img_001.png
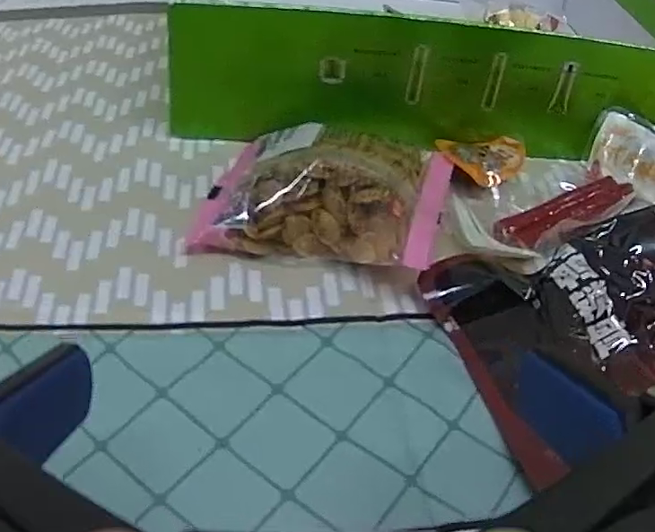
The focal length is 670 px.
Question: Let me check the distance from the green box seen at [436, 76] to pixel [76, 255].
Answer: 17.1 cm

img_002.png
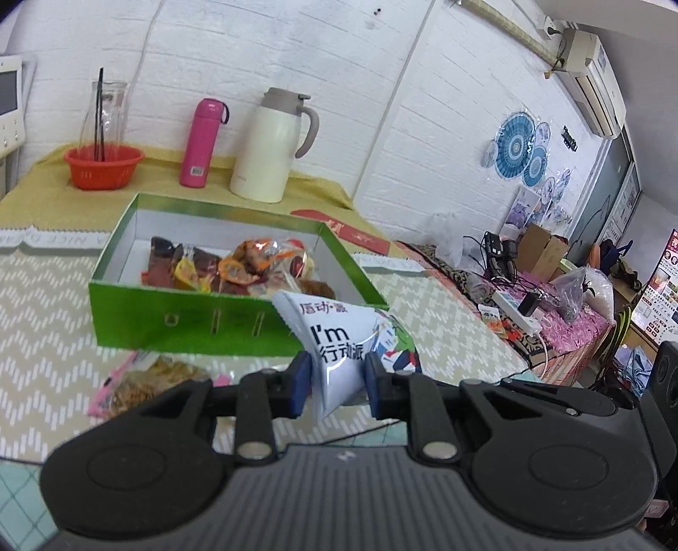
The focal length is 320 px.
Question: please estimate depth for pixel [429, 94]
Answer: 82.6 cm

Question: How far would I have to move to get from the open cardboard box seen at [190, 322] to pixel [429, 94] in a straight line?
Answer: 92.9 cm

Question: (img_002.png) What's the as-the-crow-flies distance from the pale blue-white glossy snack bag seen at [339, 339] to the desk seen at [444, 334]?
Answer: 33.3 cm

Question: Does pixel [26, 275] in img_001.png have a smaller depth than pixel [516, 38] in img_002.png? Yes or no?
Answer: Yes

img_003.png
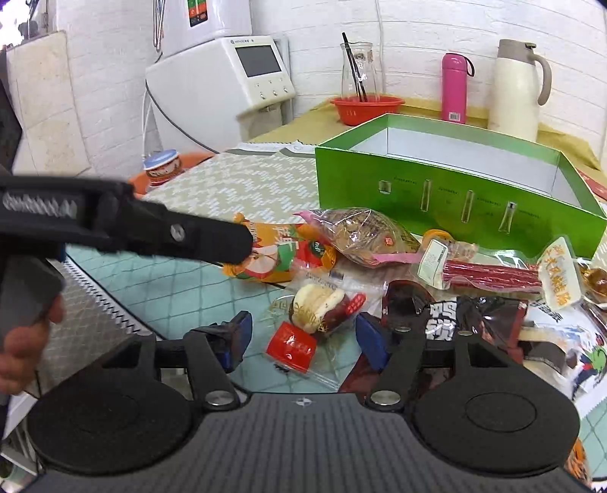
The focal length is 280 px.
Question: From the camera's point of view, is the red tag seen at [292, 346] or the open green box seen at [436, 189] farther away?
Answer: The open green box

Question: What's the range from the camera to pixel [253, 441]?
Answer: 4.1 cm

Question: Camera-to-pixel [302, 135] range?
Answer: 57.1 cm

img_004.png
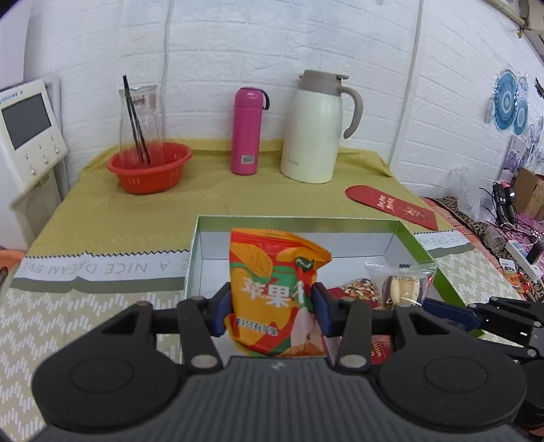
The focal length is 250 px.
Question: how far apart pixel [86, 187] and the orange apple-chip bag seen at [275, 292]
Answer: 53.0 cm

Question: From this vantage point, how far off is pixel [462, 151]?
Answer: 80.1 cm

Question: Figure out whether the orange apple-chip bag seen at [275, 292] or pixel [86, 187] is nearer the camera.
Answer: The orange apple-chip bag seen at [275, 292]

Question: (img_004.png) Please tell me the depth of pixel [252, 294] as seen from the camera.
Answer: 13.9 cm

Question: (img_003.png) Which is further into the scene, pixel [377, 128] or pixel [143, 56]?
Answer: Pixel [143, 56]

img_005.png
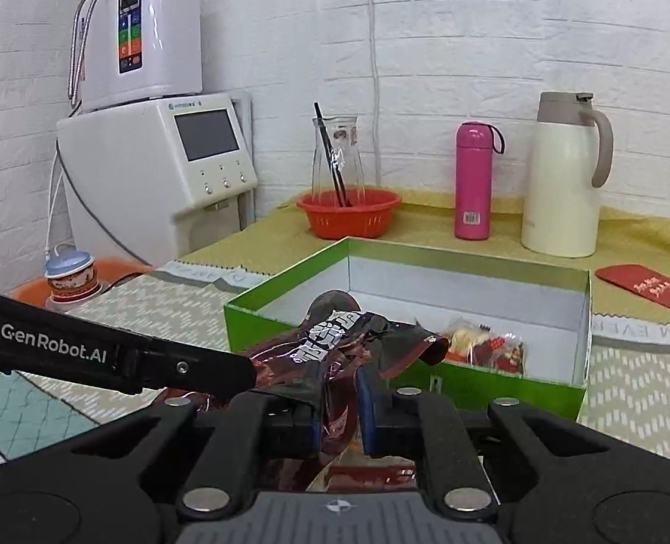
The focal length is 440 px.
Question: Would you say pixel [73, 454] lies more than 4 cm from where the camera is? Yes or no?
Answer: Yes

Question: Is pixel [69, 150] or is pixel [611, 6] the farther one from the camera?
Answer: Pixel [69, 150]

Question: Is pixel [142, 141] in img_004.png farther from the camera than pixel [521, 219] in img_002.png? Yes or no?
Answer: No

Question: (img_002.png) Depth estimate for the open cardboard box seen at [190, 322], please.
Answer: 23.3 cm

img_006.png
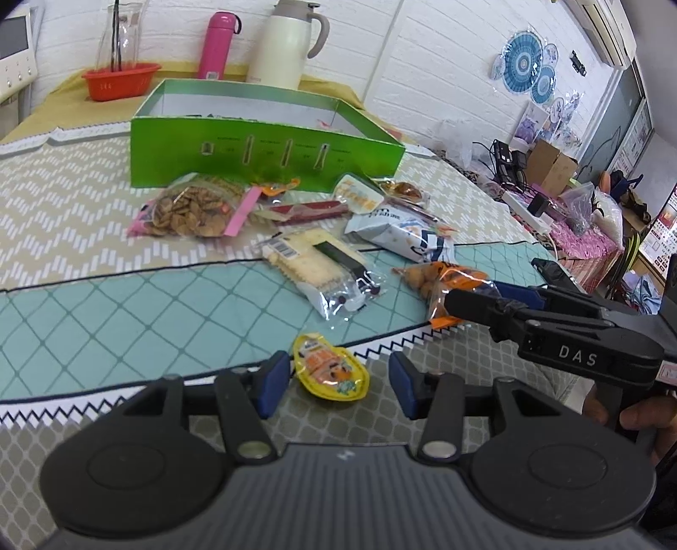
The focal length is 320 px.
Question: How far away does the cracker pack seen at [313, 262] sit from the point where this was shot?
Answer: 21.6 cm

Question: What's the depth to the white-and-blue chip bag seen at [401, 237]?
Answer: 26.0 cm

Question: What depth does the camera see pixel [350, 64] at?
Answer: 74.7 cm

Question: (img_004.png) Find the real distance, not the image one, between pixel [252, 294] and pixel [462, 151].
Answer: 105.9 cm

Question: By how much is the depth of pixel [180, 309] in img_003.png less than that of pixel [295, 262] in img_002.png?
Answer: 19.9 cm

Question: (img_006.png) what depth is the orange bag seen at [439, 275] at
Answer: 22.8 cm

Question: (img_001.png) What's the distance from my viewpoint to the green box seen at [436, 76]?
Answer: 28.7 cm

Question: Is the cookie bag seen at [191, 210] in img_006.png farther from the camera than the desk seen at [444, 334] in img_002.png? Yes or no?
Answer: No

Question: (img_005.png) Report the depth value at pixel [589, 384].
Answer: 32.5 cm

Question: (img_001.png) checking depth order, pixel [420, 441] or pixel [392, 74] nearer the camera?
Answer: Pixel [420, 441]

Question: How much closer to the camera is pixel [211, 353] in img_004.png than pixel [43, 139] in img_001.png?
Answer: 22.9 cm

